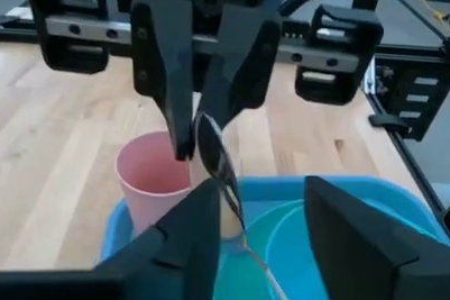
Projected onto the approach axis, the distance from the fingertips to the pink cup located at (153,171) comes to 21 centimeters.
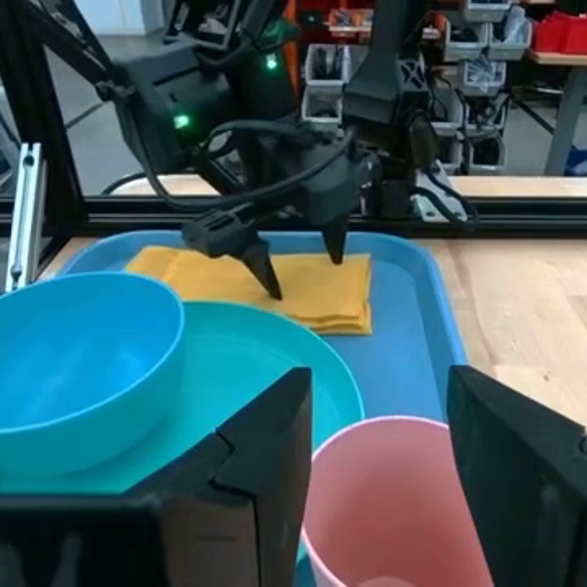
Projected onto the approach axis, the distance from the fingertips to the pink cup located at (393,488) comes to 9 centimeters.
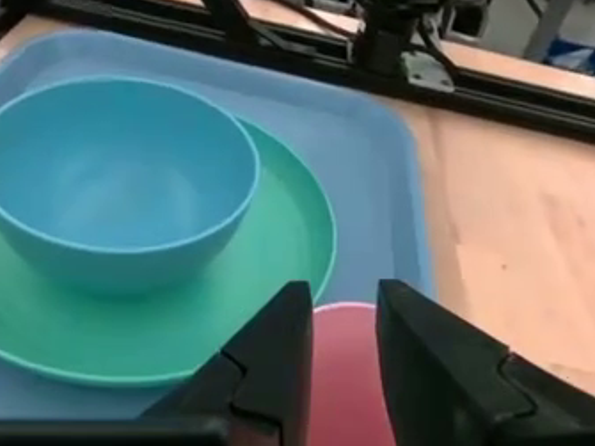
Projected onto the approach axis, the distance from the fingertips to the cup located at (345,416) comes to 12 centimeters.
